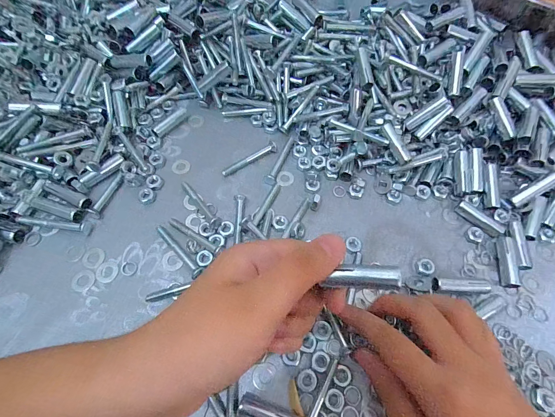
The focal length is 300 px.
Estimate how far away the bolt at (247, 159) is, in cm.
28.3
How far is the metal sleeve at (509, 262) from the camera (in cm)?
24.1
